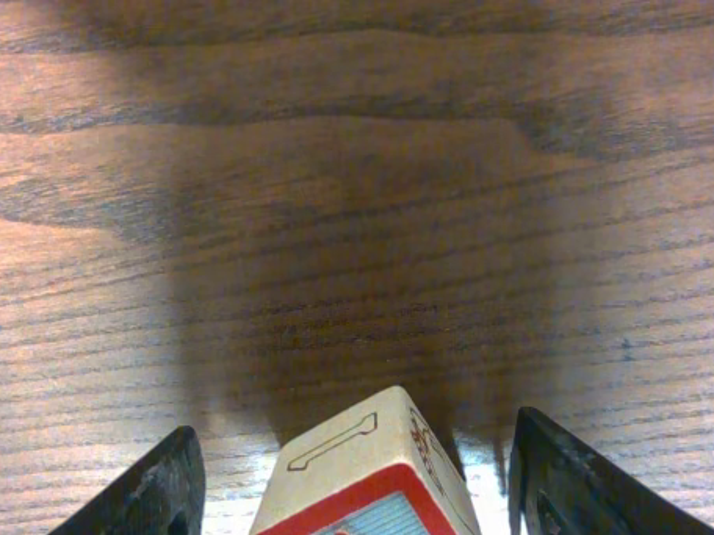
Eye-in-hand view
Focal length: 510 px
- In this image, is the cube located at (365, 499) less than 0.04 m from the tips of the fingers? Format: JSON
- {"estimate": true}
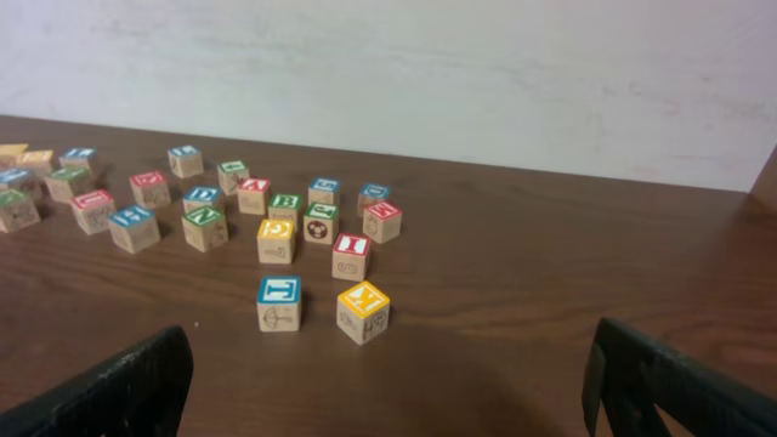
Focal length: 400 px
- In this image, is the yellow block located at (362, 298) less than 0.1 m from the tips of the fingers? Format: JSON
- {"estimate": false}
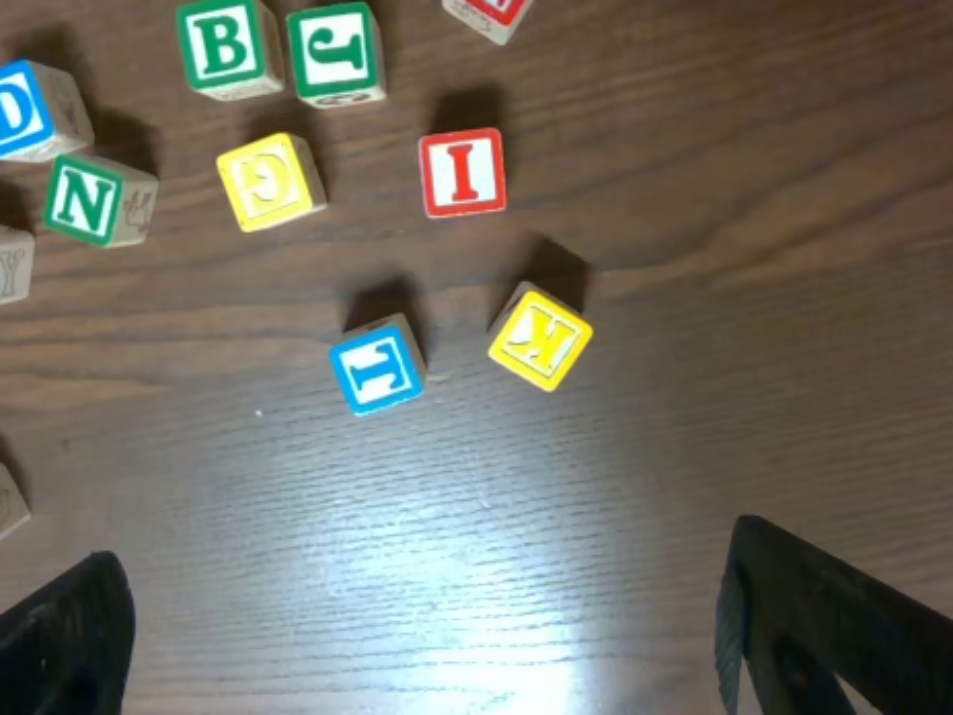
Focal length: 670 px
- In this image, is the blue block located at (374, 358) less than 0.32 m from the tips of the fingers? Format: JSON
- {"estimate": true}
